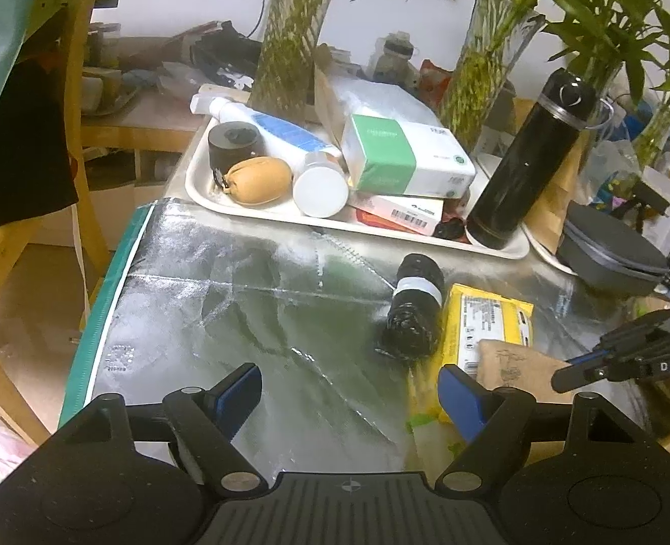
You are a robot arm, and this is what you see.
Question: Estimate the real-world distance between the tan pouch @ x=258, y=180 and the spot at x=536, y=363. (in centimeters) Answer in JSON.
Answer: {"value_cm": 29.3}

Question: What's the depth to the green-and-white box @ x=404, y=155? (in centimeters) Answer in JSON.
Answer: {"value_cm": 36.4}

Question: What's the distance to the white-capped jar @ x=321, y=191 from the camera position? (in centimeters) Answer in JSON.
Answer: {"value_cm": 35.1}

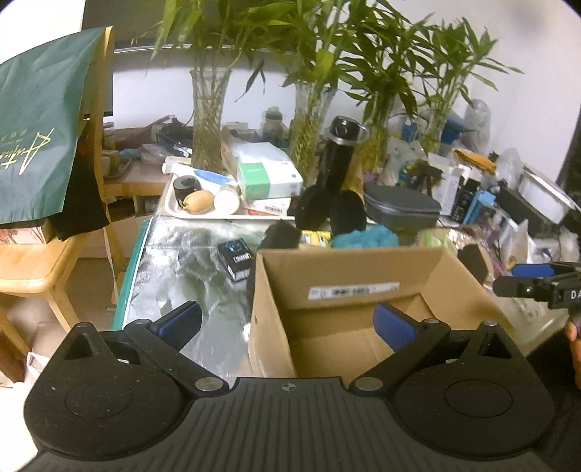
Question: Estimate the real-world distance between the bare cardboard box @ x=367, y=280 and the spot at x=222, y=327. (in centimeters) Answer in JSON.
Answer: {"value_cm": 21.2}

Question: What's the depth to the bare cardboard box @ x=367, y=280? (in centimeters) Answer in JSON.
Answer: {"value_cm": 30.9}

Question: What's the distance to the spot at x=246, y=147 from the camera position? (in centimeters) Answer in JSON.
Answer: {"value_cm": 69.1}

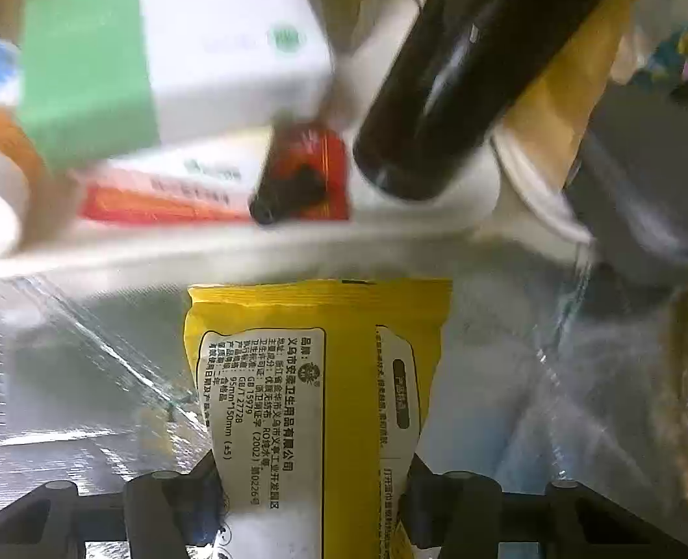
Question: Estimate the real-world distance between the white tray @ x=161, y=251 and the yellow wipes pack @ x=318, y=377. (in centimeters) Answer in JSON.
Answer: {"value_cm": 12.7}

Question: What's the depth to the yellow wipes pack @ x=318, y=377? (in centimeters) Answer in JSON.
Answer: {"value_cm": 12.4}

Question: What's the distance to the spot at x=554, y=145 from the camera position? (in centimeters) Answer in JSON.
Answer: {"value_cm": 28.5}

